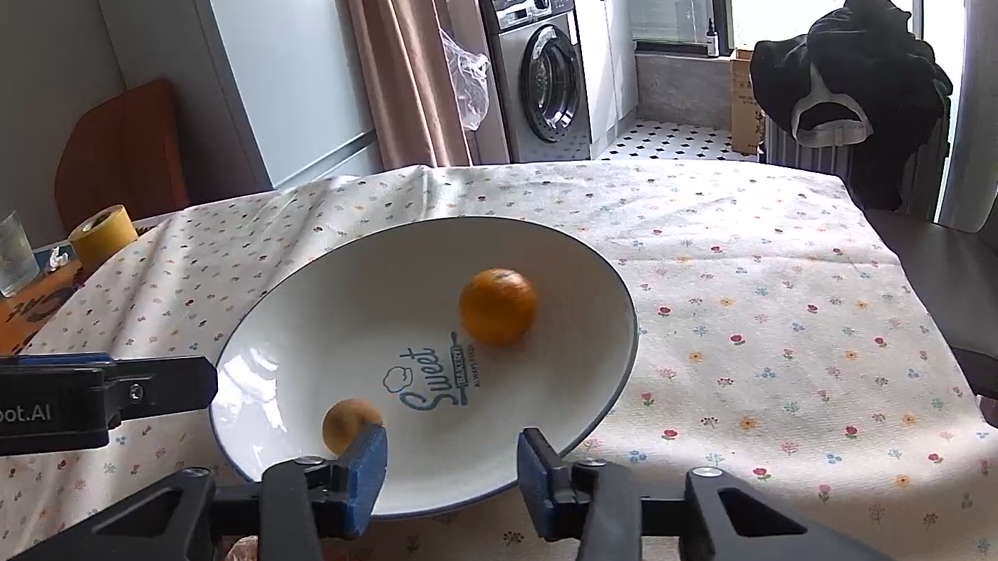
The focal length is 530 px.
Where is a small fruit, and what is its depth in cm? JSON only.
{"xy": [499, 301], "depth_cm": 26.2}
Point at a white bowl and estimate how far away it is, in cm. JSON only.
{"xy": [365, 320], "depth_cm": 30.8}
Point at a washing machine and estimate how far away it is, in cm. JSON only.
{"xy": [531, 25], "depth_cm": 159.2}
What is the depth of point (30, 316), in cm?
47.5
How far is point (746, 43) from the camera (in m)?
2.10
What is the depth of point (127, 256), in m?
0.49
